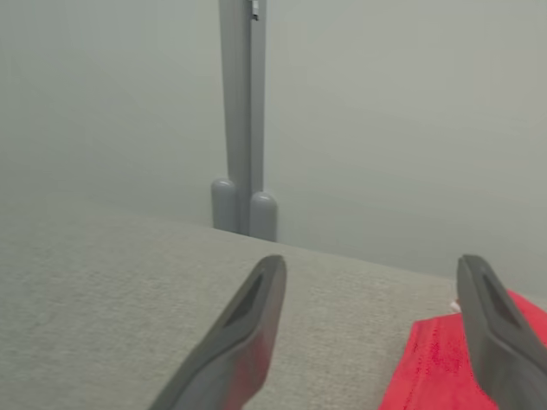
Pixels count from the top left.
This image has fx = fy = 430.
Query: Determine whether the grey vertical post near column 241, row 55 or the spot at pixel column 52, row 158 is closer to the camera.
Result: the grey vertical post near column 241, row 55
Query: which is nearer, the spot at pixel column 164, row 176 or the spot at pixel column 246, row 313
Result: the spot at pixel column 246, row 313
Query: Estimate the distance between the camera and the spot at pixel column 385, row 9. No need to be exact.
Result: approx. 461mm
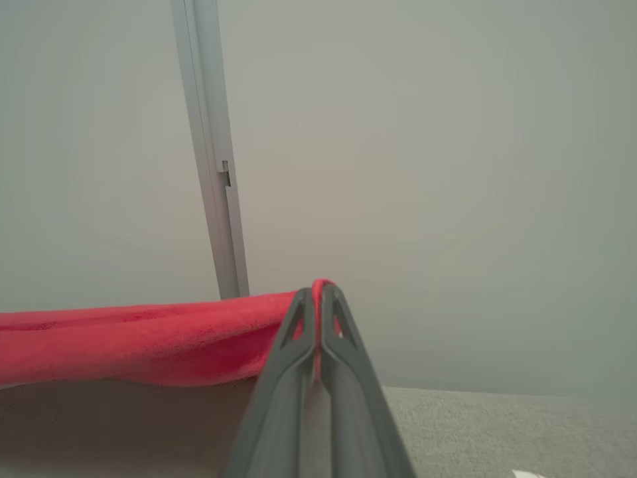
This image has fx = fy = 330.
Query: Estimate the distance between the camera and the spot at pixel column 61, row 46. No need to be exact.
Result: approx. 452mm
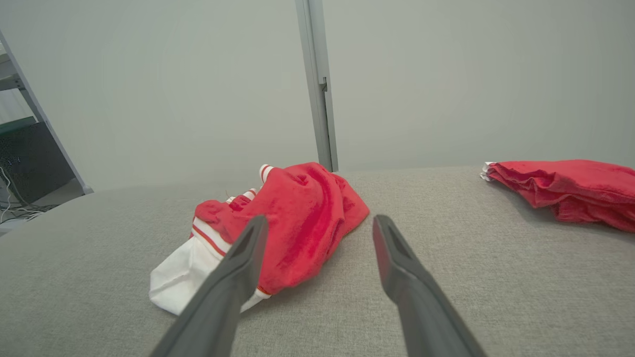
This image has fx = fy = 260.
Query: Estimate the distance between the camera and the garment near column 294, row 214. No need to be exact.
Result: approx. 227mm
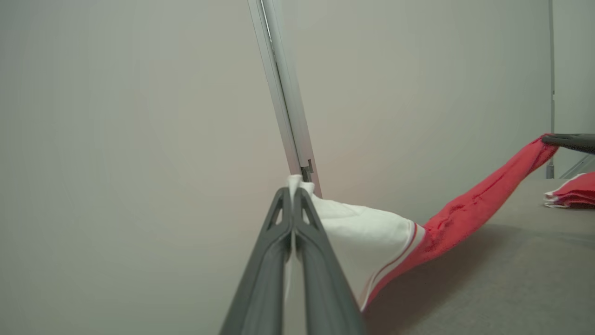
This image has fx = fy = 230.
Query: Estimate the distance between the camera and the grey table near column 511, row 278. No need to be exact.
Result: approx. 255mm
